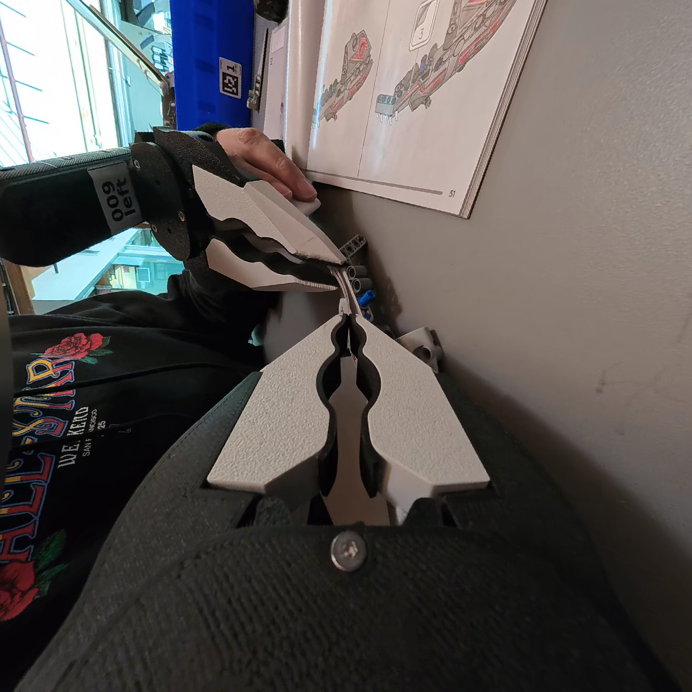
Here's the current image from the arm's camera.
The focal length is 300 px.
Query: Please report the distance between the lens and the spot at pixel 297,551. [millimeters] Format: JSON
Result: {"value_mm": 50}
Query: Camera distance of the spot at pixel 103,501, in millimeters? Format: JSON
Result: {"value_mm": 244}
Query: Estimate the true distance between the spot at pixel 103,501 and the spot at pixel 648,214. [millimeters] Format: JSON
Result: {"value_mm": 355}
Query: What depth would a depth sensor at the camera report for the spot at pixel 484,203, in millimeters? Format: JSON
Result: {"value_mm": 111}
Query: closer to camera: the spot at pixel 164,231 or the spot at pixel 648,214? Format: JSON
Result: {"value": "spot at pixel 648,214"}
Query: Which is closer to the camera if you compare the spot at pixel 305,294 and the spot at pixel 59,673? Format: JSON
Result: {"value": "spot at pixel 59,673"}
Query: Distance between the spot at pixel 484,203 and the spot at pixel 164,231 please
[millimeters] Format: JSON
Result: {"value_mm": 208}
